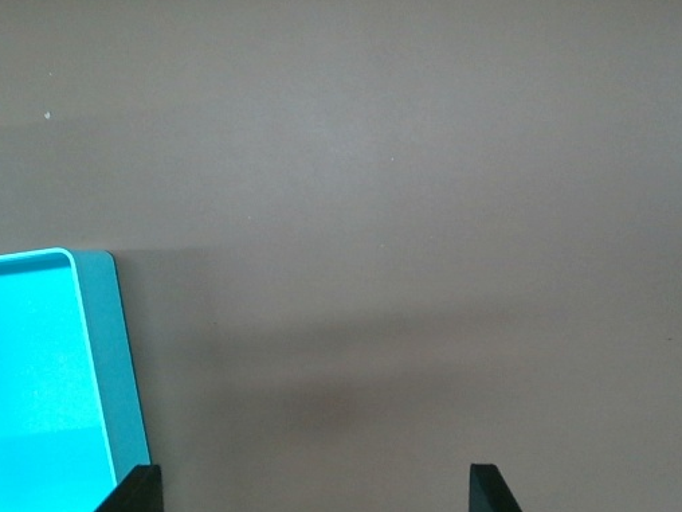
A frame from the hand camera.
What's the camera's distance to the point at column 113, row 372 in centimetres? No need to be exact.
52

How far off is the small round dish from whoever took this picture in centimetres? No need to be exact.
Small round dish not visible

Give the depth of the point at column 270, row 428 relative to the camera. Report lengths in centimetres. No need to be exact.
59

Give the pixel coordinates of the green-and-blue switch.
No green-and-blue switch visible

